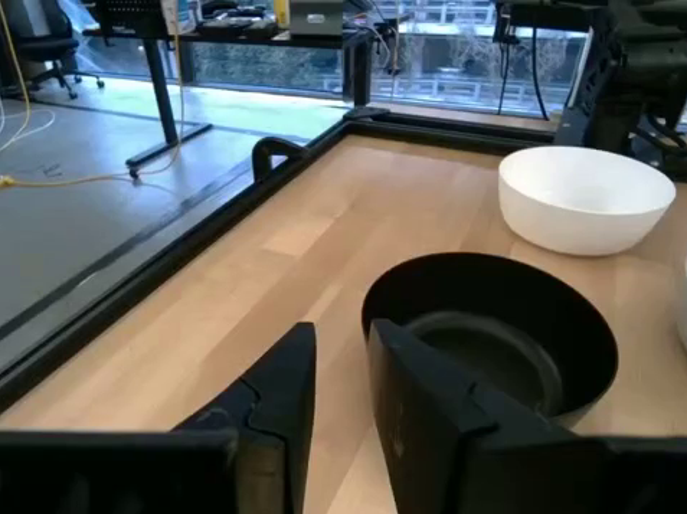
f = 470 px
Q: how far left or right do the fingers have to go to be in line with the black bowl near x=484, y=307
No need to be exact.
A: right by 0.14 m
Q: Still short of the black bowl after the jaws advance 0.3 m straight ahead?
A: nope
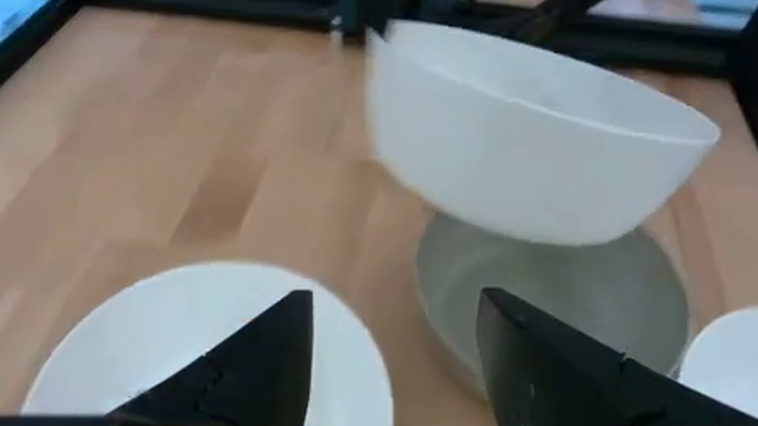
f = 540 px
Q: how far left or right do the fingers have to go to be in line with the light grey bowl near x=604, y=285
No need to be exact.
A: right by 0.17 m
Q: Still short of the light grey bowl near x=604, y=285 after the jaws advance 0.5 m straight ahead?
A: nope
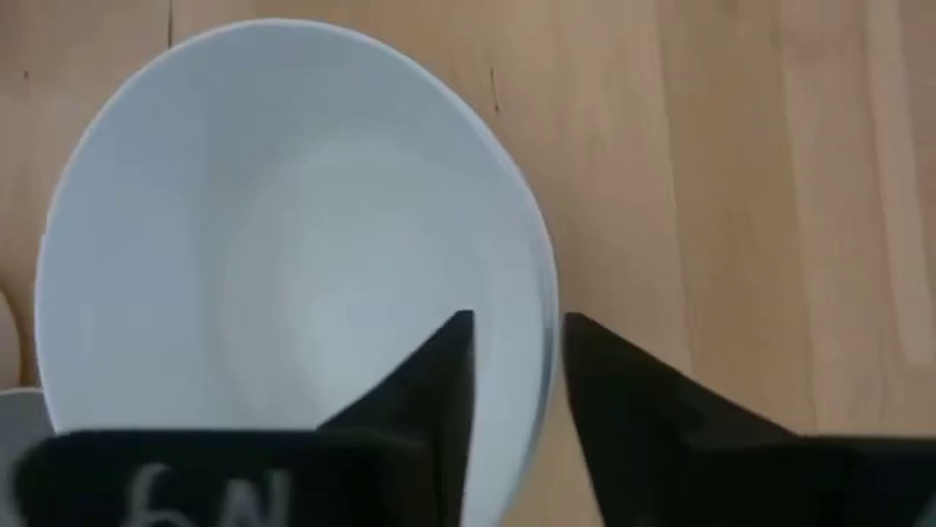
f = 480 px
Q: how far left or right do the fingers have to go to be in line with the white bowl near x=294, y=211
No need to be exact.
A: left by 0.08 m
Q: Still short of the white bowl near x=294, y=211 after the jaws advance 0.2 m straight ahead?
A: nope
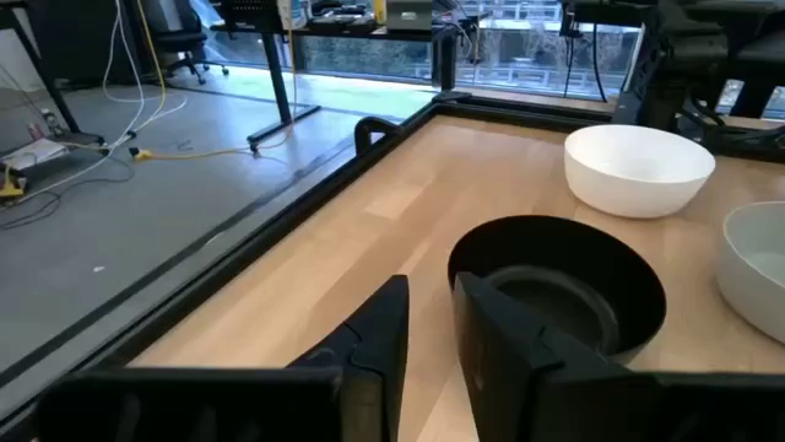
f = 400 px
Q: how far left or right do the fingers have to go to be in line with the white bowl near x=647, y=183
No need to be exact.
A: right by 0.24 m
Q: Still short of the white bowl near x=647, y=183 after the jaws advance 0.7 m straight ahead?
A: nope
